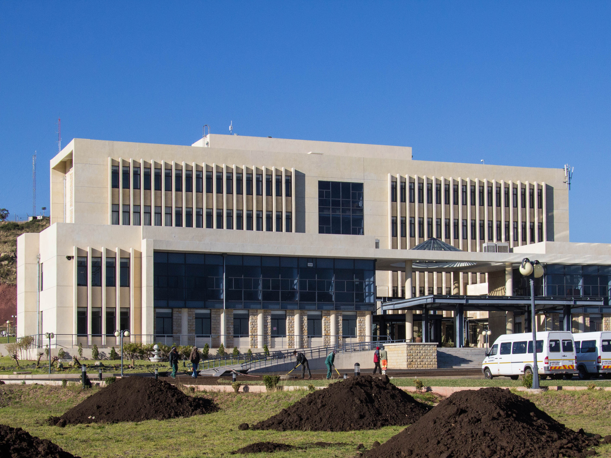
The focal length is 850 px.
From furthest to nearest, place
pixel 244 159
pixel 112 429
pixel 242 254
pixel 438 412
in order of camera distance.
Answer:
pixel 244 159 > pixel 242 254 > pixel 112 429 > pixel 438 412

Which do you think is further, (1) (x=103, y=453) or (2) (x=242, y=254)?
(2) (x=242, y=254)

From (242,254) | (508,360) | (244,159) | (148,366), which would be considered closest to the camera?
(508,360)

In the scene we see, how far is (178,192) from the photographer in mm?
77266

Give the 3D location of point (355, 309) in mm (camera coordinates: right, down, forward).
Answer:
(3930, 6381, 66993)

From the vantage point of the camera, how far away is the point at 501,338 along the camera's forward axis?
40.0m

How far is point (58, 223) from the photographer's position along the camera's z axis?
61.4 meters

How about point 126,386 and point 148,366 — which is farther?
point 148,366

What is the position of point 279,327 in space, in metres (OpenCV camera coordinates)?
(-1.95, 7.54, 64.99)

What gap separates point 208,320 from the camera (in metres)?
63.1

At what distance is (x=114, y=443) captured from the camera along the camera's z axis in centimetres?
2009

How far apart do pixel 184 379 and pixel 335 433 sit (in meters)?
15.8

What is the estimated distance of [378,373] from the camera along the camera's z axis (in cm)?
4115

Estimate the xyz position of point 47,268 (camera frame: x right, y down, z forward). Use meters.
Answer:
(-19.25, 2.95, 63.96)

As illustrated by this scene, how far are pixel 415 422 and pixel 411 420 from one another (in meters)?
2.12

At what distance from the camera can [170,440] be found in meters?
20.2

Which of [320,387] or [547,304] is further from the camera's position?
[547,304]

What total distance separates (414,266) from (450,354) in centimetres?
1629

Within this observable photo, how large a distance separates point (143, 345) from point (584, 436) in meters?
40.2

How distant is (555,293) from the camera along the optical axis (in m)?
70.6

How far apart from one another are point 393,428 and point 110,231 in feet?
147

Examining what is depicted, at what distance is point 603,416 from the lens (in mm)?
22785

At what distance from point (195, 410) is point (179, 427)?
3180mm
